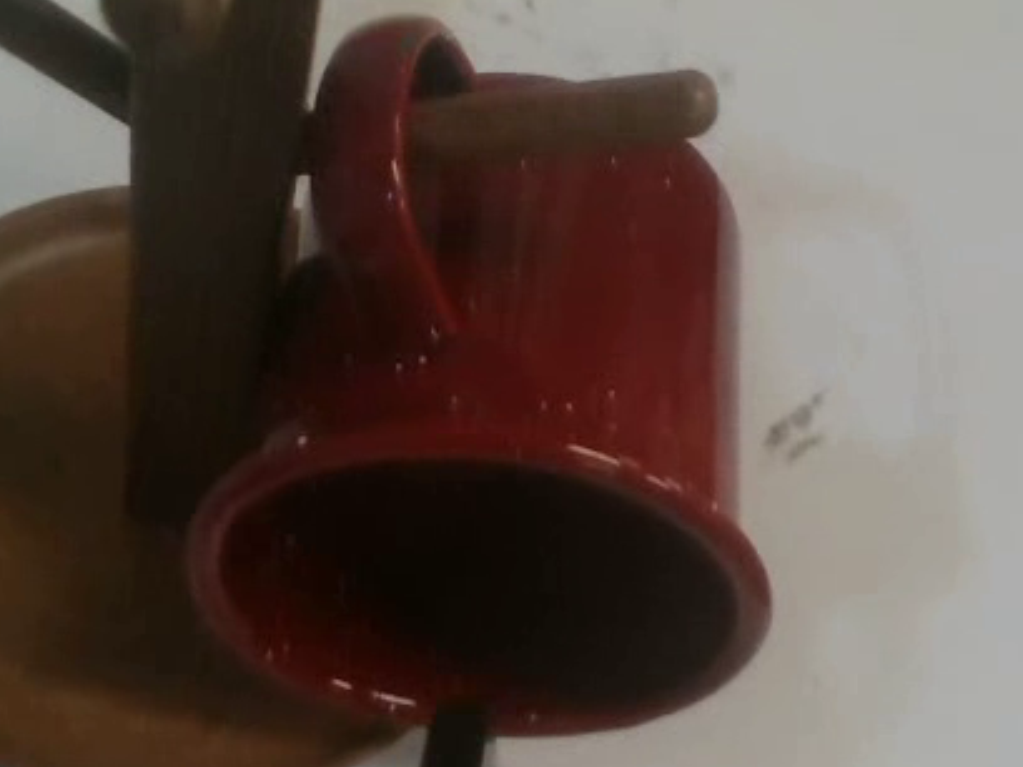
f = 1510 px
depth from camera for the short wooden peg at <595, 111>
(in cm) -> about 21.4 cm
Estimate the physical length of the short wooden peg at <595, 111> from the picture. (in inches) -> about 1.8 in
